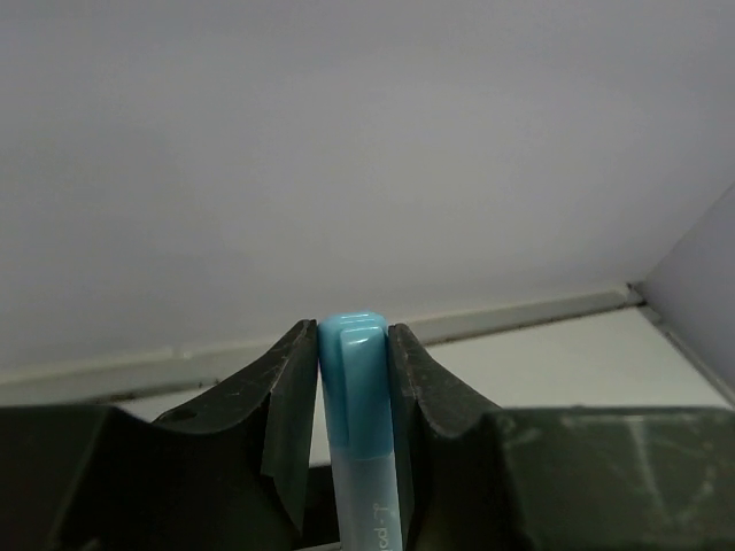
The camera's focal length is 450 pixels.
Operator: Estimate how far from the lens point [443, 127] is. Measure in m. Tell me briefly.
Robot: Looks like 0.292 m.
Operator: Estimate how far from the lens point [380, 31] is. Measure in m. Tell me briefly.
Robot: Looks like 0.232 m.
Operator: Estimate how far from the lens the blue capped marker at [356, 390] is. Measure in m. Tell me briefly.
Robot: Looks like 0.132 m.
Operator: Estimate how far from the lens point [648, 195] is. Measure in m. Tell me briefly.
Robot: Looks like 0.442 m.
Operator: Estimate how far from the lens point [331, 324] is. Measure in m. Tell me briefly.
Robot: Looks like 0.136 m.
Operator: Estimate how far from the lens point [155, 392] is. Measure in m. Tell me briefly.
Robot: Looks like 0.320 m.
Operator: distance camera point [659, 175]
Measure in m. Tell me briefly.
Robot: It's about 0.425 m away.
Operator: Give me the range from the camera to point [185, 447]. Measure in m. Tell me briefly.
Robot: Maybe 0.044 m.
